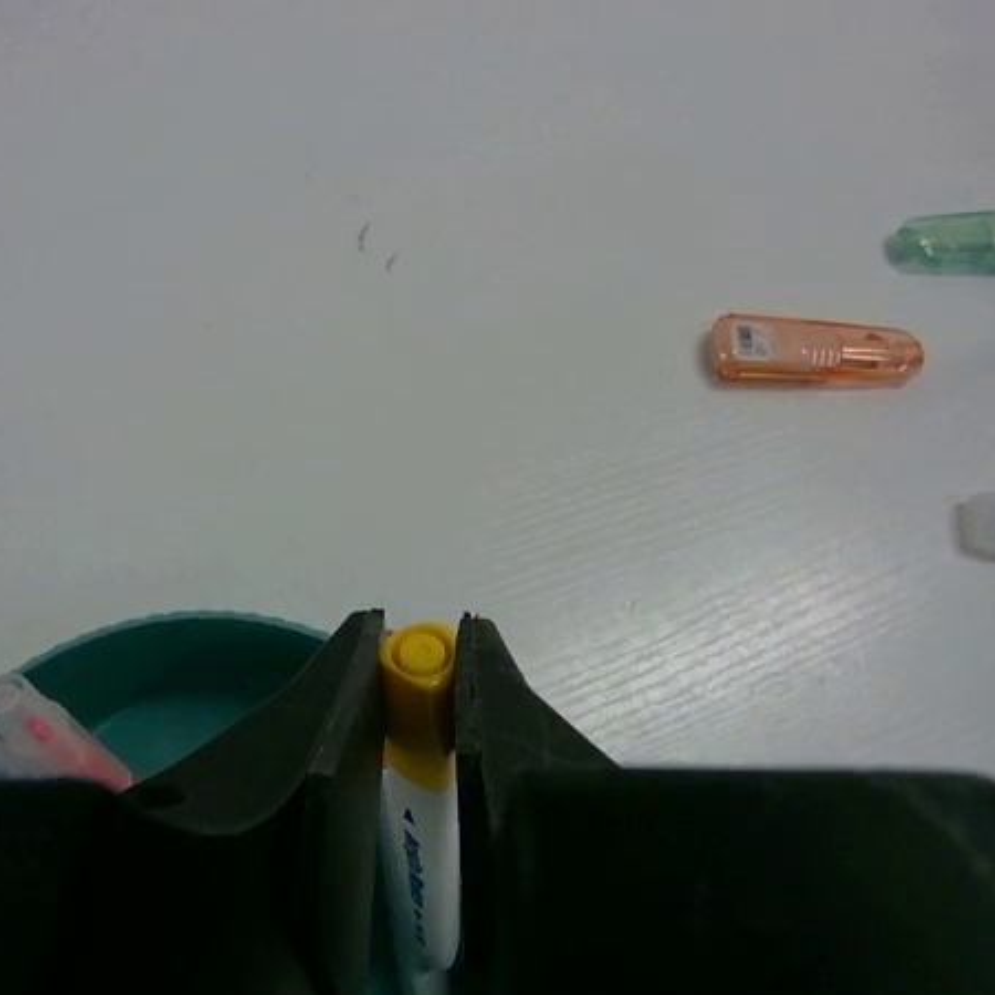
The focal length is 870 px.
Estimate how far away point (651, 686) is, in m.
0.300
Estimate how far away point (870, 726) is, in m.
0.300
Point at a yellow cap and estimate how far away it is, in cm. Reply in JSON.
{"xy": [414, 657], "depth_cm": 12.5}
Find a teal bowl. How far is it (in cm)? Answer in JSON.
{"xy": [160, 684], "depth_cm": 24.5}
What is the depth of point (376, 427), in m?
0.326
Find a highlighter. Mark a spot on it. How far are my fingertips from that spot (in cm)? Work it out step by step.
Where the fingertips would meet: pixel (415, 639), depth: about 14.9 cm
Highlighter: pixel (752, 348), depth: about 33.3 cm
Ahead = object depth - fingertip depth = 33.3 - 14.9 = 18.4 cm
Right of the fingertips: about 12.1 cm
Down from the fingertips: about -8.9 cm
Distance = sqrt(ahead^2 + right^2 + down^2) = sqrt(18.4^2 + 12.1^2 + (-8.9)^2) = 23.8 cm
